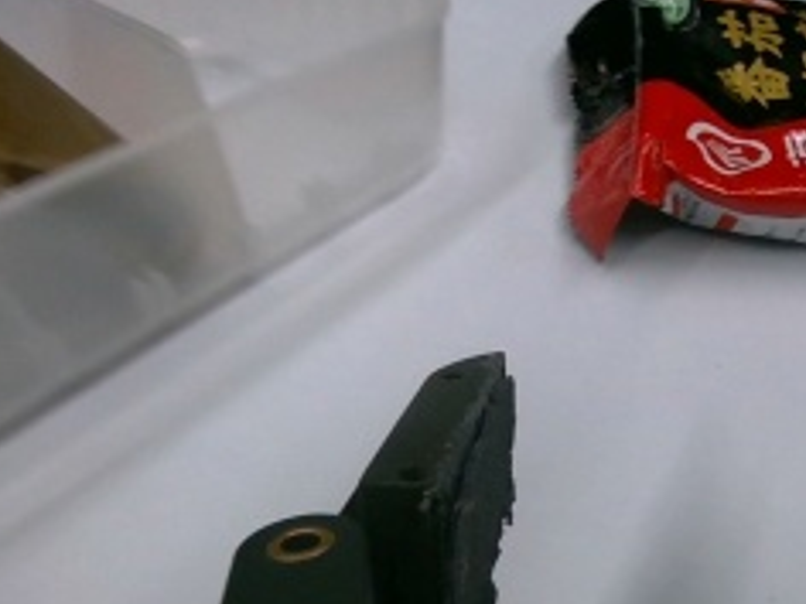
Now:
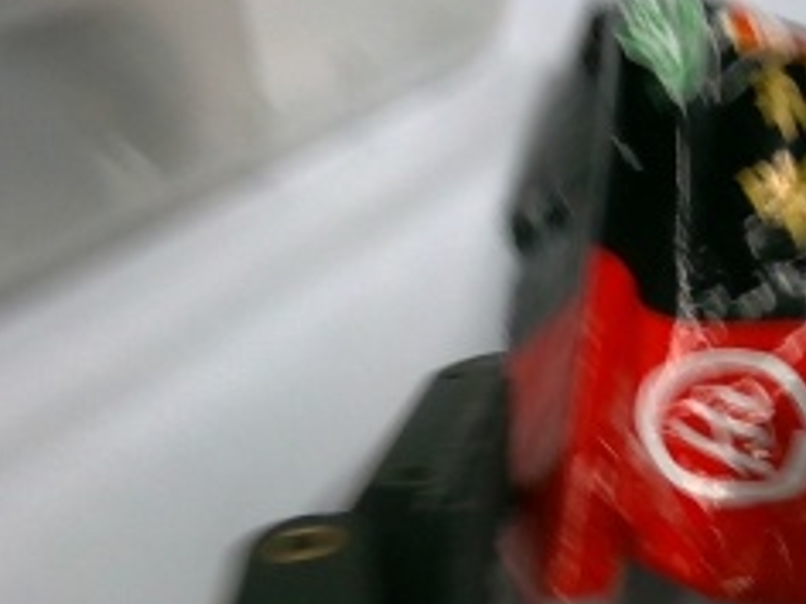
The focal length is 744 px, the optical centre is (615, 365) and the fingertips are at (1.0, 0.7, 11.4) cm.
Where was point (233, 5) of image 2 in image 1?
[220, 160]
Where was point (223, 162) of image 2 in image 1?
[229, 275]
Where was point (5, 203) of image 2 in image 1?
[67, 318]
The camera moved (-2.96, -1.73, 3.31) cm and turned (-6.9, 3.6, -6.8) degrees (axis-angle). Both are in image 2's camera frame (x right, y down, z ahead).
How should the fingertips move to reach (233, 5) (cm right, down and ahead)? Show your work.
Match in image 1: (220, 160)
Lens distortion: small
Corrected for the turn = (220, 160) rotated by (6.9, -3.6, 6.8) degrees = (173, -3)
Parallax in x = 173 - 233 = -60 px
Pixels from centre = 173 - 615 = -442 px
Depth = (focal length · move right - pixels from centre · move ahead) / parallax = (744 · (-2.96) - (-442) · 3.31) / (-60) = (-2202.24 - (-1463.02)) / (-60) = -739.22 / (-60) = 12.3 cm
Right of the camera = (x - centre x) · depth / focal length = (233 - 615) · 12.3 / 744 = -6.3 cm
Down from the camera = (y - centre y) · depth / focal length = (5 - 365) · 12.3 / 744 = -6.0 cm
Offset = (right, down, depth) - fingertips = (-6.3, -6.0, 12.3) - (1.0, 0.7, 11.4) = (-7.3, -6.7, 0.9) cm
Between the fingers? no
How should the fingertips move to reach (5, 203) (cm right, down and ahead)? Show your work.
Match in image 1: (67, 318)
Lens distortion: small
Corrected for the turn = (67, 318) rotated by (6.9, -3.6, 6.8) degrees = (-6, 150)
Parallax in y = 150 - 203 = -53 px
Pixels from centre = 150 - 365 = -215 px
Depth = (focal length · move down - pixels from centre · move ahead) / parallax = (744 · (-1.73) - (-215) · 3.31) / (-53) = (-1287.12 - (-711.65)) / (-53) = -575.47 / (-53) = 10.9 cm
Right of the camera = (x - centre x) · depth / focal length = (5 - 615) · 10.9 / 744 = -8.9 cm
Down from the camera = (y - centre y) · depth / focal length = (203 - 365) · 10.9 / 744 = -2.4 cm
Offset = (right, down, depth) - fingertips = (-8.9, -2.4, 10.9) - (1.0, 0.7, 11.4) = (-9.9, -3.1, -0.5) cm
Between the fingers? no
